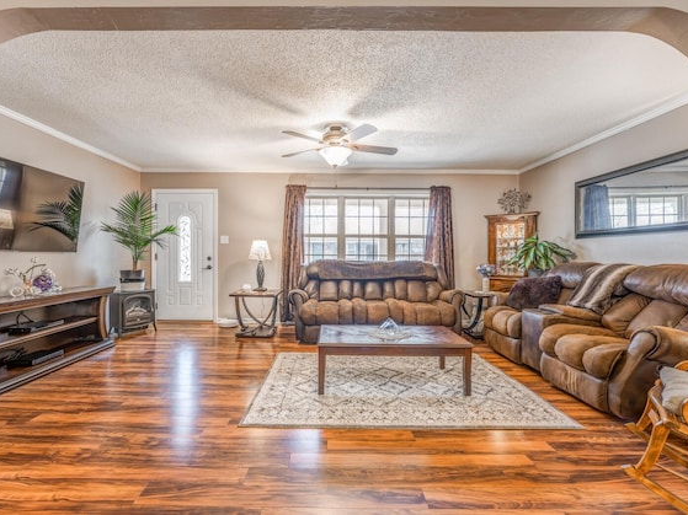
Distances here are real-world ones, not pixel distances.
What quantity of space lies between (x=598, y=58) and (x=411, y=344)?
2.33m

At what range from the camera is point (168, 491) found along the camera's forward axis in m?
1.66

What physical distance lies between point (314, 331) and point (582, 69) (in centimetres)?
352

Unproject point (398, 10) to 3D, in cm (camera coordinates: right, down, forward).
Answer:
(21, -98, 146)

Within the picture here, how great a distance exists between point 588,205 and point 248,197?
14.9 feet

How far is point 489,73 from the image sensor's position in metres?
2.69

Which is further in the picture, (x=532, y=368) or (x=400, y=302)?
(x=400, y=302)

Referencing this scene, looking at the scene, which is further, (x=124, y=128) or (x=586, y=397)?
(x=124, y=128)

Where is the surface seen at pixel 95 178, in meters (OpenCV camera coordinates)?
(-3.19, -1.01, 4.53)

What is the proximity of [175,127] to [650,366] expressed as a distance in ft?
14.5

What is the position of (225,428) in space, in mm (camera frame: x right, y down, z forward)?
(-745, 1075, 2262)

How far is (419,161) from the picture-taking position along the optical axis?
17.3ft

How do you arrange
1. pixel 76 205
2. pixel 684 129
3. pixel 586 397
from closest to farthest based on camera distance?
pixel 586 397
pixel 684 129
pixel 76 205

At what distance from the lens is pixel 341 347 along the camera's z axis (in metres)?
2.77

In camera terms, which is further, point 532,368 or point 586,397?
point 532,368

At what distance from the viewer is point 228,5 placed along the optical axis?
1408mm

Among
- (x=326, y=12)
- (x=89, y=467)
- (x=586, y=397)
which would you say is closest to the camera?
(x=326, y=12)

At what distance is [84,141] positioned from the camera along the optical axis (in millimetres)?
4211

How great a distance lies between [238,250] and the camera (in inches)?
224

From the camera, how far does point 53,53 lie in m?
2.32

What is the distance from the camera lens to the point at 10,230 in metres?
3.19

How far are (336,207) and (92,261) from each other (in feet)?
11.3

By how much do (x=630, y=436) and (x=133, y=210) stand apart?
5.43 metres
